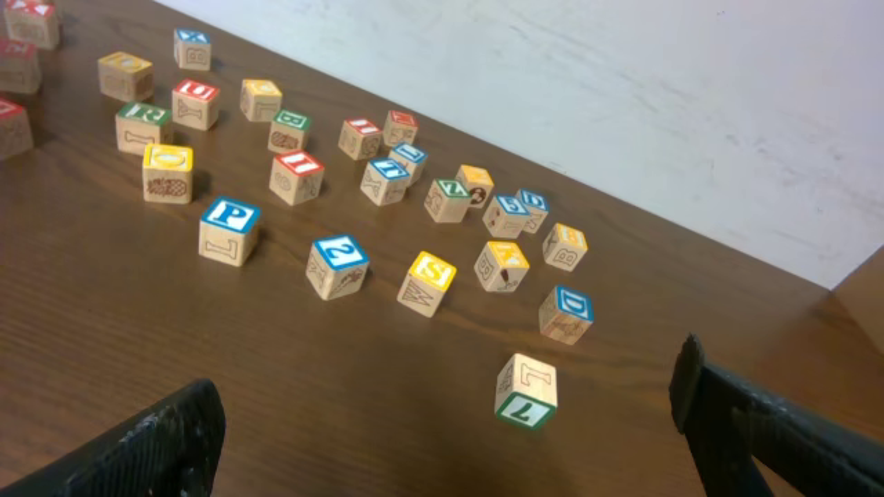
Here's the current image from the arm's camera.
(1) How far apart are the fingertips and the pale-sided cube at x=339, y=260?
[1] 20.5 in [2] 5.4 in [3] 8.4 in [4] 13.1 in
Solution: 3
(2) how far ahead along the gripper direction is the yellow-faced cube at x=431, y=274
[1] 8.3 in [2] 14.8 in [3] 26.5 in [4] 4.6 in
Solution: 1
(3) how far sideways is the yellow-faced cube at x=431, y=274 from the tool tip
Use inches.
Solution: Left: 0.2 in
